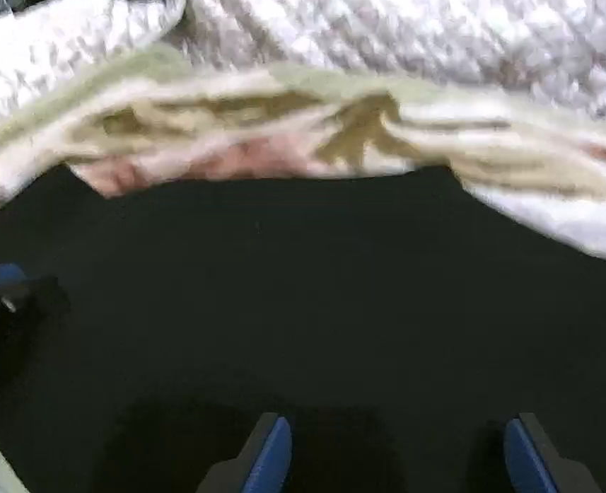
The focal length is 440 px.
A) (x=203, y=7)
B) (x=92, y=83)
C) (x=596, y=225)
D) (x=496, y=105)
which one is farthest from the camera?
(x=203, y=7)

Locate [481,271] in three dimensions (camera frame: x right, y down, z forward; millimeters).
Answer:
(71, 9, 163)

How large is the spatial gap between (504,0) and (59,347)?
48.3 centimetres

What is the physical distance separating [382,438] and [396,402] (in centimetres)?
1.3

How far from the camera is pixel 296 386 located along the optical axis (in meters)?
0.141

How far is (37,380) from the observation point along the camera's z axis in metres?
0.158

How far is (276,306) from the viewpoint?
170 mm

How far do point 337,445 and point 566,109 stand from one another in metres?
0.439

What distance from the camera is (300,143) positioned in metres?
0.330

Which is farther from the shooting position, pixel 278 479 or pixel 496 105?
pixel 496 105

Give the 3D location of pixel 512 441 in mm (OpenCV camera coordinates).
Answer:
(54, 51, 95)

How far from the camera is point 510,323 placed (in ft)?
0.464

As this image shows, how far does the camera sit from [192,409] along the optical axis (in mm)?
141

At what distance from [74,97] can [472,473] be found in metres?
0.542

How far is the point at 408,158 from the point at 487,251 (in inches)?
5.77

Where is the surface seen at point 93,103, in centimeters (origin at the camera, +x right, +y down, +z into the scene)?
(-26.0, -17.8, 46.6)

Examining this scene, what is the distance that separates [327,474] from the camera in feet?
0.382

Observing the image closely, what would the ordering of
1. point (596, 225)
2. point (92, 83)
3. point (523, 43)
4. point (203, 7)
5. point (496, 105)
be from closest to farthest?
point (596, 225) < point (496, 105) < point (523, 43) < point (92, 83) < point (203, 7)

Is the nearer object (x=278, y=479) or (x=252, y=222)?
(x=278, y=479)

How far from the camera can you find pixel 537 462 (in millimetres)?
78

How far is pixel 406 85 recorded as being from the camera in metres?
0.410

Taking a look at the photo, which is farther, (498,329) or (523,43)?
(523,43)

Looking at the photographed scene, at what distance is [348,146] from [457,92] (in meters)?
0.146
